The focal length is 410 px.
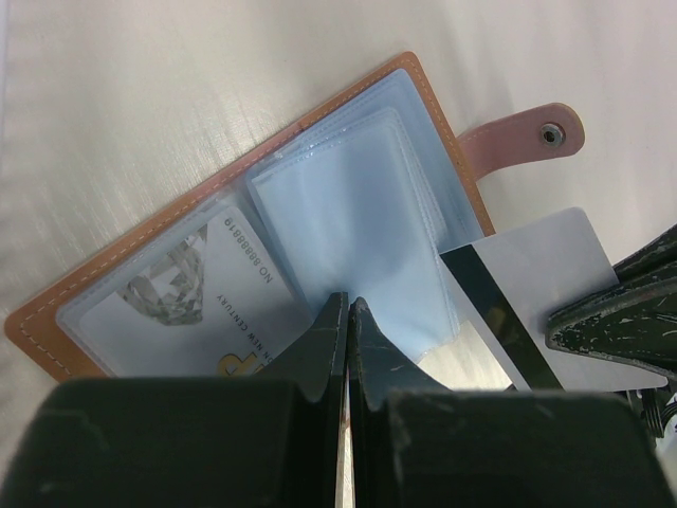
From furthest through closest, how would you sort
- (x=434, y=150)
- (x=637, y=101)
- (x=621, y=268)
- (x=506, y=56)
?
1. (x=637, y=101)
2. (x=506, y=56)
3. (x=434, y=150)
4. (x=621, y=268)

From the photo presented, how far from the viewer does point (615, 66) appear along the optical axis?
232 mm

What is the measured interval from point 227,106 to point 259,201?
0.03 metres

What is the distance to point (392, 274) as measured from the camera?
15.0cm

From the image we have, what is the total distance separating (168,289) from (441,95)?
0.424 feet

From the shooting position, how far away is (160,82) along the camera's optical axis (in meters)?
0.12

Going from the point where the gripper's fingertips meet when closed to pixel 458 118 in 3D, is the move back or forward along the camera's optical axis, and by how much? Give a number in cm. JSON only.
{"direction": "forward", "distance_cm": 2.7}

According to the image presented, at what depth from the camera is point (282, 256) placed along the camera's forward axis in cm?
13.5

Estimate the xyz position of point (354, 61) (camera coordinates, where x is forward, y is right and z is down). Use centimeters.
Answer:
(14.8, 0.4, -7.0)

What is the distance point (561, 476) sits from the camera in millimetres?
29

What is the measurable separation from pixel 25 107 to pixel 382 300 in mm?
119

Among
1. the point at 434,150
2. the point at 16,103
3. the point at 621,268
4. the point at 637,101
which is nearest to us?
the point at 16,103

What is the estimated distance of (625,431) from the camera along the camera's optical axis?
31mm

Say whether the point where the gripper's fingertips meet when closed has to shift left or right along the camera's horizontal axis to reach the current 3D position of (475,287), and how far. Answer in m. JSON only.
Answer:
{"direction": "right", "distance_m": 0.047}

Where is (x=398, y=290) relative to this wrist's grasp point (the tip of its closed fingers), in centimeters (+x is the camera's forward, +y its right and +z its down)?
(0.3, 1.9, -0.6)

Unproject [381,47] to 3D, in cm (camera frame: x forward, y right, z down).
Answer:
(15.4, 1.4, -7.8)

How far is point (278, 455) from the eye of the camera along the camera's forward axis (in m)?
0.03

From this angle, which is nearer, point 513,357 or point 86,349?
point 86,349

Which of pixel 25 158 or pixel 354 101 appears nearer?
pixel 25 158

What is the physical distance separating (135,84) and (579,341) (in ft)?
0.53

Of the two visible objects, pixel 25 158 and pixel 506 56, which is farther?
pixel 506 56

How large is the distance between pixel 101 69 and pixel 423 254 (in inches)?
4.53

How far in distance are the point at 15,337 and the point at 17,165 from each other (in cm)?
4.4

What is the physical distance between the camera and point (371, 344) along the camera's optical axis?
9.7 cm

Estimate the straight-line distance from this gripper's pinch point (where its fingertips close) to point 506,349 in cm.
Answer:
6.6

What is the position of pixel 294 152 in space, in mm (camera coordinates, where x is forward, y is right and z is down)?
(133, -16, -33)

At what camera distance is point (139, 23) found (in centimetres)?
11.4
